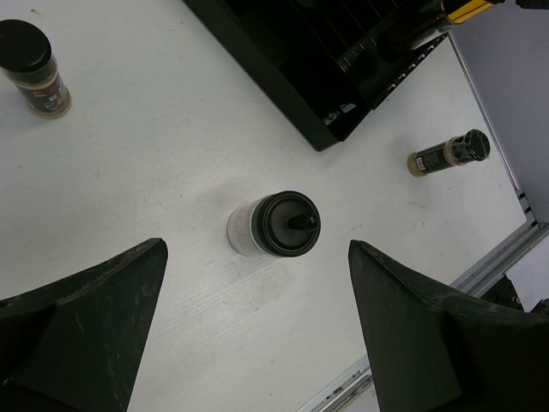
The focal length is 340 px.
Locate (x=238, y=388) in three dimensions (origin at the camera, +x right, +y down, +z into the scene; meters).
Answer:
(-0.034, 0.204, 0.381)

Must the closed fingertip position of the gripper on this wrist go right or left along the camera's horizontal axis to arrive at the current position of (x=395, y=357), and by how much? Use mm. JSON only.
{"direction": "right", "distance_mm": 42}

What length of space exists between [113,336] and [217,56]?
0.389m

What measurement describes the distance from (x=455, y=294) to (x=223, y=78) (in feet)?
1.286

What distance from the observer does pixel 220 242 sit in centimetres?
39.2

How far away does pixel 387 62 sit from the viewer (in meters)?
0.483

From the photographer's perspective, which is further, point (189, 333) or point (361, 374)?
point (361, 374)

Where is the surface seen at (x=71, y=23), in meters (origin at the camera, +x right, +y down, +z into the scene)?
(-0.211, -0.199, 0.358)

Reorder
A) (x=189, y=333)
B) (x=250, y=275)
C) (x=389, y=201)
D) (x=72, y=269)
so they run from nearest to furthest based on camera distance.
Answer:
1. (x=72, y=269)
2. (x=189, y=333)
3. (x=250, y=275)
4. (x=389, y=201)

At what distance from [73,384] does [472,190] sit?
62.3 centimetres

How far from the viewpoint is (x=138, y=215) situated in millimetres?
362

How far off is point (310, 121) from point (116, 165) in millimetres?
230

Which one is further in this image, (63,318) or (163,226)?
(163,226)

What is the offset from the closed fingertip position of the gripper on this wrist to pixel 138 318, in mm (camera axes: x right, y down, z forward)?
(-41, 22, -29)

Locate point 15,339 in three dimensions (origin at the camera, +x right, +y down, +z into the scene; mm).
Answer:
(-48, 25, 63)

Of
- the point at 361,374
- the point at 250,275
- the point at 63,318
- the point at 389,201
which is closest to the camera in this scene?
the point at 63,318

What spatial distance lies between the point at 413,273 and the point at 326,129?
324mm

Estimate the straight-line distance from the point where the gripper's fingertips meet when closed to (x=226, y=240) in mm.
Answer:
251

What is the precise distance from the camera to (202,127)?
400 mm

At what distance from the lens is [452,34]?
24.07 inches

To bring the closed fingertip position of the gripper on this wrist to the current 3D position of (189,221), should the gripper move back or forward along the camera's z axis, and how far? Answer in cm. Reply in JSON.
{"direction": "forward", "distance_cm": 23.3}

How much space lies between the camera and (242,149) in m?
0.415

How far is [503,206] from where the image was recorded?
58.7 cm

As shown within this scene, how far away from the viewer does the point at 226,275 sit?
39.1cm

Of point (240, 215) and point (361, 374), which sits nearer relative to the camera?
point (240, 215)

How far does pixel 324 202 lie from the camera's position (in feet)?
1.477

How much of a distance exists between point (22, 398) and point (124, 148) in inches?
13.03
